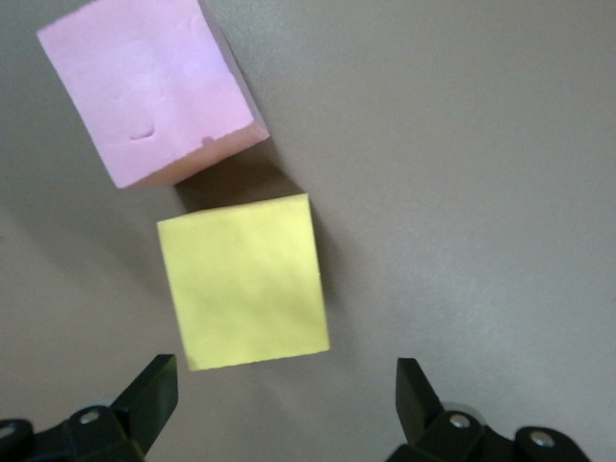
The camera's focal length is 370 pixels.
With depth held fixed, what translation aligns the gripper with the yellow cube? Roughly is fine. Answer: left by 0.01 m, then up by 0.05 m
